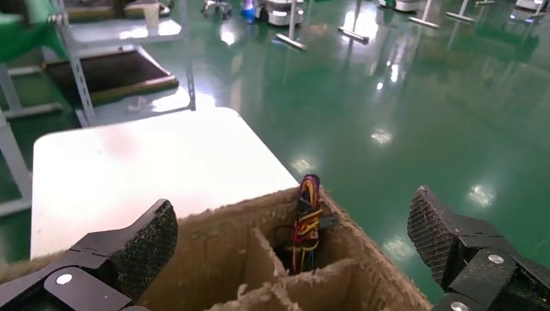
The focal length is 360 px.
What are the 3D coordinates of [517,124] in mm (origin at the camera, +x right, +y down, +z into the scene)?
(1879, -240, 2849)

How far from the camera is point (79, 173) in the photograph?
0.890m

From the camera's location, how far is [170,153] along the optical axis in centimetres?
99.2

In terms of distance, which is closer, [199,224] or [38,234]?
[199,224]

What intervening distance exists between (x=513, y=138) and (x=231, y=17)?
3548 mm

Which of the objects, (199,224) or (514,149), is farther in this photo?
(514,149)

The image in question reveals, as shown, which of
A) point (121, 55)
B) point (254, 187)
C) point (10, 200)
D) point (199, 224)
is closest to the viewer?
point (199, 224)

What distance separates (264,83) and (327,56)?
3.132ft

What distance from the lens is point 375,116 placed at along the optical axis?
2786mm

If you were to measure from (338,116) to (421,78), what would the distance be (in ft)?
3.926

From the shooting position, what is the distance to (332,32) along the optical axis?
14.597 feet

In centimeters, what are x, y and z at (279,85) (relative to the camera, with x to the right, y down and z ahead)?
(3.9, -60.1, 315.7)

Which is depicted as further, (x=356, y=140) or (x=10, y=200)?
(x=356, y=140)

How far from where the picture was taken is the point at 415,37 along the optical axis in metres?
4.455

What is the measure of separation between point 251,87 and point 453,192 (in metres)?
1.762

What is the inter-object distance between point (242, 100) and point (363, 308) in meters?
2.613

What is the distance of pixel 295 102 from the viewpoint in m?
2.915

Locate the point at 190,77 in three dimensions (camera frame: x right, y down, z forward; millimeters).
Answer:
(-410, -377, 1777)

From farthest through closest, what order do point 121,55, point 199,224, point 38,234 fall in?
point 121,55 → point 38,234 → point 199,224

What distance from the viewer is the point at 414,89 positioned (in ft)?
10.567

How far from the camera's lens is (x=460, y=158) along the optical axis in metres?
2.388

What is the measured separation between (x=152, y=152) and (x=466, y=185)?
1.875 meters

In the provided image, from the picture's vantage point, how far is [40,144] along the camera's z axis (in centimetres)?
97.6
